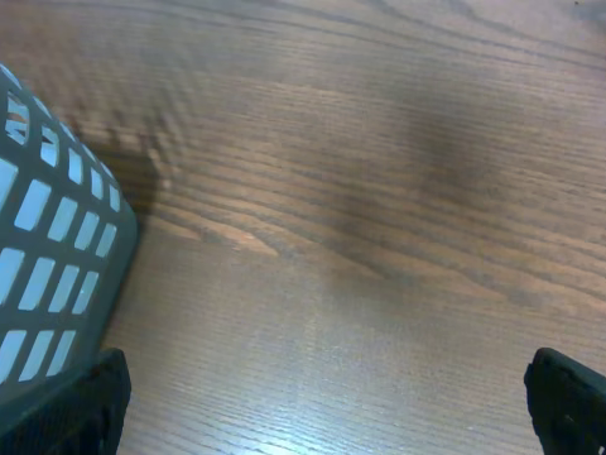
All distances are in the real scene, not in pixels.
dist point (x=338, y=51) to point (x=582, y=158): 0.21 metres
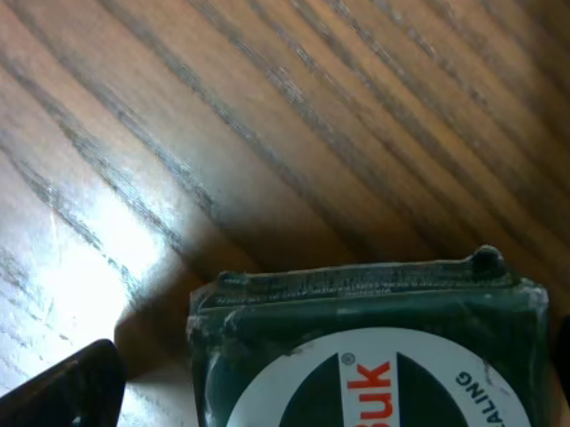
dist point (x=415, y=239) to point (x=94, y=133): 0.07 metres
